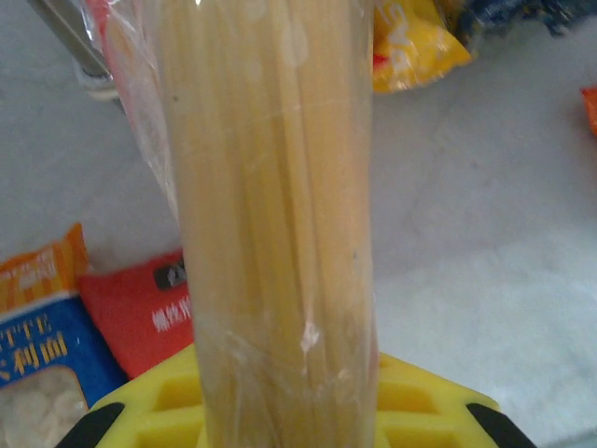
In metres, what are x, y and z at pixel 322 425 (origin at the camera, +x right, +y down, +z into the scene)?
(0.004, 0.031, 0.056)

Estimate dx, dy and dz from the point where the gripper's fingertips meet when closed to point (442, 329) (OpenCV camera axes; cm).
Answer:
(13.3, 5.8, 23.4)

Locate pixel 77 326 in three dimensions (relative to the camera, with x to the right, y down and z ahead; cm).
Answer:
(-16.0, 7.5, 26.9)

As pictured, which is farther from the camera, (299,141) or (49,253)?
(49,253)

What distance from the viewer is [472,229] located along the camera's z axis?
0.346 metres

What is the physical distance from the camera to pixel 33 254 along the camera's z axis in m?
0.286

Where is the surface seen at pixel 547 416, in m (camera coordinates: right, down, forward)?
(0.222, 0.167, 0.317)

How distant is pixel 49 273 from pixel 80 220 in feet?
0.232

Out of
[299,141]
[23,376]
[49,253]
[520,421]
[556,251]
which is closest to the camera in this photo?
[299,141]

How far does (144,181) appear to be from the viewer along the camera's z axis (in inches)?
13.40

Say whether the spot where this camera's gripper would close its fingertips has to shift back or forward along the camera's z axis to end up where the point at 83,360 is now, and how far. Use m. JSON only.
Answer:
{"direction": "forward", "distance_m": 0.171}

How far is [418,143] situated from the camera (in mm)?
360

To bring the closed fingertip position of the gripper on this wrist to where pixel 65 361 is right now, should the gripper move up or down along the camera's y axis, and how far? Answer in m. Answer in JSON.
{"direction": "down", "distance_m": 0.063}

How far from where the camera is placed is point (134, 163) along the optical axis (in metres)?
0.343

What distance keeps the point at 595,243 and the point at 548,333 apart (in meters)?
0.102

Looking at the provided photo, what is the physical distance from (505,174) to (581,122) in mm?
104

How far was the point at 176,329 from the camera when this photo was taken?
0.268 m

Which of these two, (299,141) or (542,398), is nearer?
(299,141)

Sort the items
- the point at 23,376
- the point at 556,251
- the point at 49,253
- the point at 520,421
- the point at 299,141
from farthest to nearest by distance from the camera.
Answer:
the point at 556,251 > the point at 520,421 > the point at 49,253 > the point at 23,376 > the point at 299,141

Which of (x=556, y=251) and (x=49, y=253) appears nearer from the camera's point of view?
(x=49, y=253)

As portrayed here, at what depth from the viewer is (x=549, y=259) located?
34.4cm

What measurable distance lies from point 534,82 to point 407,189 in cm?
18.5

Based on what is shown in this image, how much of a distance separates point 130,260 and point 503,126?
38.4cm

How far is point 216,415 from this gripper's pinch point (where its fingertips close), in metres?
0.037

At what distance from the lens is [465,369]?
0.321 m

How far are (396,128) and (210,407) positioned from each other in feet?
1.132

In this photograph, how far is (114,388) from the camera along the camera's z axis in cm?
26.7
